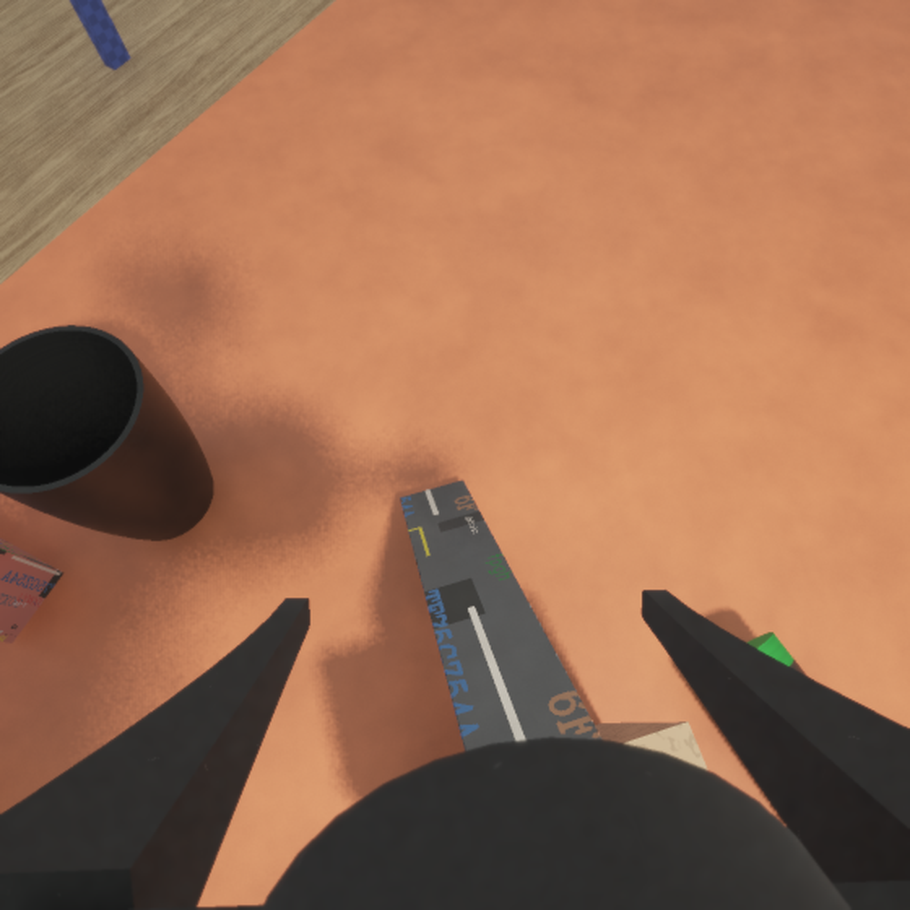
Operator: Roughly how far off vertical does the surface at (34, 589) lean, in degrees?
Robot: 0
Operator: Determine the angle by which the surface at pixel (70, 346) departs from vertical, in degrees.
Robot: 1
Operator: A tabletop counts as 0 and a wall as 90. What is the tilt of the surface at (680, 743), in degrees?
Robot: 0
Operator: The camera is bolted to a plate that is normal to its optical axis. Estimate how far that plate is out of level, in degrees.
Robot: 23
